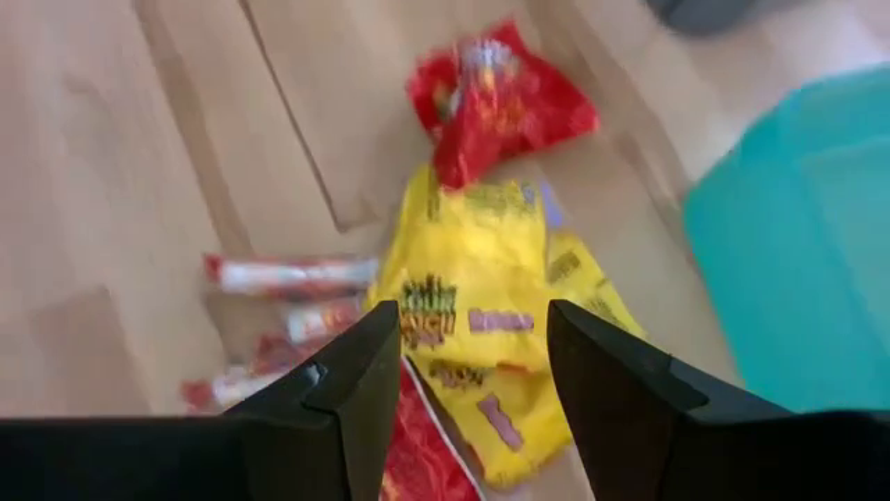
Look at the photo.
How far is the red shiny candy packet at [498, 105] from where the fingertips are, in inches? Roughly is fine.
~4 in

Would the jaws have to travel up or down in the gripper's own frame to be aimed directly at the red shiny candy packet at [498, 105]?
up

